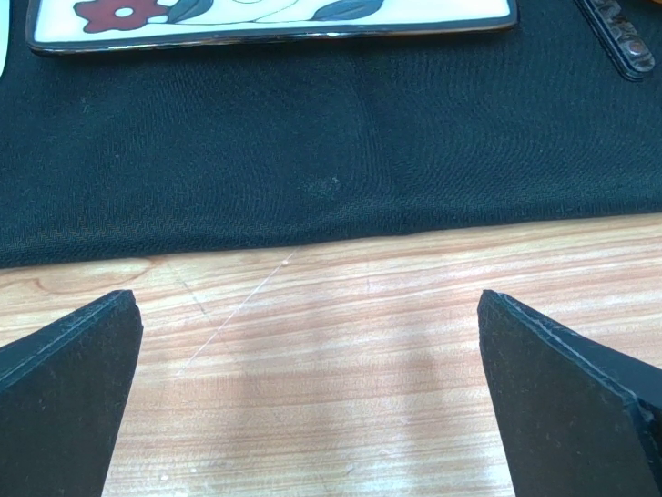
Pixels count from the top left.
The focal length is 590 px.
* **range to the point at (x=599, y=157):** 23.7 centimeters
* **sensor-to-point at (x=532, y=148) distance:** 23.8 centimeters
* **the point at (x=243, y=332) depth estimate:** 21.6 centimeters
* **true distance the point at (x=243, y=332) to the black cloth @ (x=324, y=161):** 7.3 centimeters
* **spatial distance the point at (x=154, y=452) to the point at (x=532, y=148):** 18.3 centimeters
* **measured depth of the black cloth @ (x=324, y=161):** 23.2 centimeters
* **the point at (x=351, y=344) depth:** 21.5 centimeters
